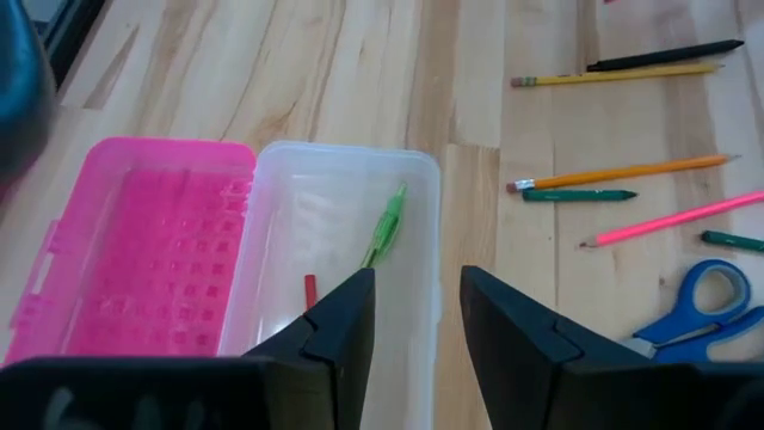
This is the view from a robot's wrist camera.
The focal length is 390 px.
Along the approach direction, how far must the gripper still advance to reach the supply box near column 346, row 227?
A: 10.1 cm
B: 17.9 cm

B

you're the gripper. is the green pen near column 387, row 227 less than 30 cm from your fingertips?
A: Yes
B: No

A

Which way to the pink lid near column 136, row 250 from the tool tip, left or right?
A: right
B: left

B

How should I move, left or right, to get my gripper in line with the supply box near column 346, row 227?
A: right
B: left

B

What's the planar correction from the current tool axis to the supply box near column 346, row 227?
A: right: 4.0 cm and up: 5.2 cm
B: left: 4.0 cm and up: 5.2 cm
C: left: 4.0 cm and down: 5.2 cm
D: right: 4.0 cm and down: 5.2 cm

C

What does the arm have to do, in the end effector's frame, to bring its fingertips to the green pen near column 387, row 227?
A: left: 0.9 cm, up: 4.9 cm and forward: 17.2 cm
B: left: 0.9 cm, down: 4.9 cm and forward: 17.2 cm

B

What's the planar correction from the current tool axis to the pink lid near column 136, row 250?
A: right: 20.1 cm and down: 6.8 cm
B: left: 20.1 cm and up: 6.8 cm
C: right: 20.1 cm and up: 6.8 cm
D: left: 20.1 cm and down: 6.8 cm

D

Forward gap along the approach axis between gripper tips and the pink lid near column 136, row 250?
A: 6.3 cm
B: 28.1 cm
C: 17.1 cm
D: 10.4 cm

C

